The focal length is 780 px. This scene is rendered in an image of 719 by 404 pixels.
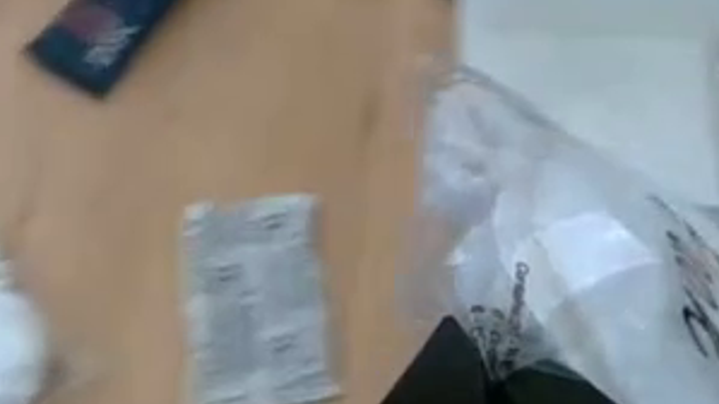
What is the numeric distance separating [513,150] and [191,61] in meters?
0.275

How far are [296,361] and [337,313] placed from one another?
0.082 feet

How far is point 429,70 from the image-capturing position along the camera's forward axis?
0.368 metres

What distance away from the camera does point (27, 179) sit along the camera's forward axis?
346 mm

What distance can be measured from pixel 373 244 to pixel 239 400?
8.3 cm

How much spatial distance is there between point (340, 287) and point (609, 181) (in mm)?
208

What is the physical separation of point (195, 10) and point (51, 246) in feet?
0.438

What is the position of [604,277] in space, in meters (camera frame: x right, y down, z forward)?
(0.034, 0.011, 0.106)

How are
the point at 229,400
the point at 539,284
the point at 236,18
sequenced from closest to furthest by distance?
the point at 539,284
the point at 229,400
the point at 236,18

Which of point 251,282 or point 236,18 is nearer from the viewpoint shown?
point 251,282

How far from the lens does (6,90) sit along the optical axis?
1.205 feet

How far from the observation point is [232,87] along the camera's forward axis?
1.198 ft

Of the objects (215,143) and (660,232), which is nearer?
(660,232)

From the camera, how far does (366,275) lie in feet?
1.053

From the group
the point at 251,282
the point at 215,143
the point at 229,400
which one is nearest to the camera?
the point at 229,400

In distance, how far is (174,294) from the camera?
1.046ft

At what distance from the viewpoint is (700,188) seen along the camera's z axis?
329 millimetres

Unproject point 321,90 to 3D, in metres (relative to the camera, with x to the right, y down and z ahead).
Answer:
(-0.017, -0.051, 0.364)

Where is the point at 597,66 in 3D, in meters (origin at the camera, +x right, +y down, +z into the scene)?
(0.112, -0.063, 0.360)

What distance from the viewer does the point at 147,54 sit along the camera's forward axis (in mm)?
375

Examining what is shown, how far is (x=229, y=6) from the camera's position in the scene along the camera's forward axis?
388 mm

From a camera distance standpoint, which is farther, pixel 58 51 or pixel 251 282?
pixel 58 51

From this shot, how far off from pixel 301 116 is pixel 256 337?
0.344 feet
